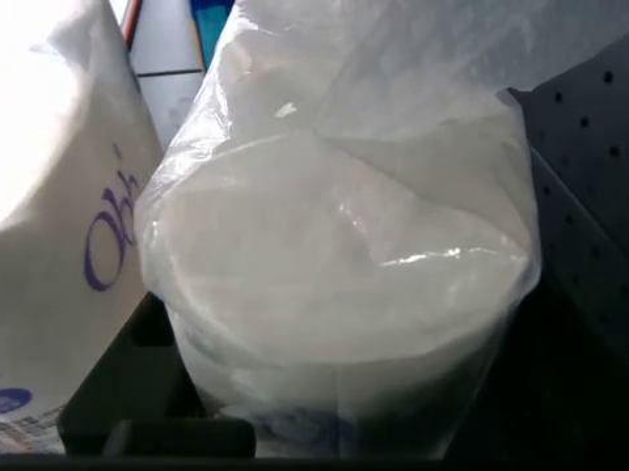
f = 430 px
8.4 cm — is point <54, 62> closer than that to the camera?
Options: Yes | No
No
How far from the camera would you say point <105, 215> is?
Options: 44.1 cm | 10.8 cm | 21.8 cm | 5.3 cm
10.8 cm
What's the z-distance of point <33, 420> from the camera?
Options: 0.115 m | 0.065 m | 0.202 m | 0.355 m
0.115 m
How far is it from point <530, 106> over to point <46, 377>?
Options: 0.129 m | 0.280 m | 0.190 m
0.280 m
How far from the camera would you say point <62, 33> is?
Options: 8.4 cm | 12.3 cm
12.3 cm
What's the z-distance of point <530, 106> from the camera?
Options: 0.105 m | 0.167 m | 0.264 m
0.264 m
